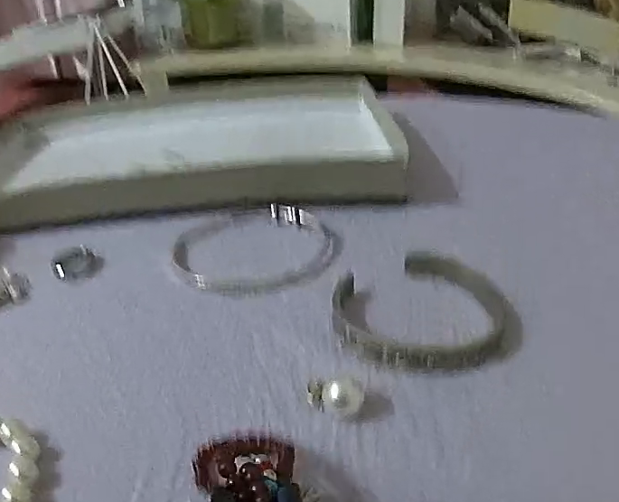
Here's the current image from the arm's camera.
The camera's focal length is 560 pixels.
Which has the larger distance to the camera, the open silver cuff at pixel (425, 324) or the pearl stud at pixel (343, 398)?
My answer is the open silver cuff.
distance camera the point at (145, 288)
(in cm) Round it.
The camera is 24 cm from the point at (145, 288).
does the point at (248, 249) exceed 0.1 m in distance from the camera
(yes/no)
Yes.
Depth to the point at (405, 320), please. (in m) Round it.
0.21 m, roughly.
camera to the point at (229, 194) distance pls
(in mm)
I'd say 292 mm.
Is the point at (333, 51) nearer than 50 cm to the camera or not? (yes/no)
No.
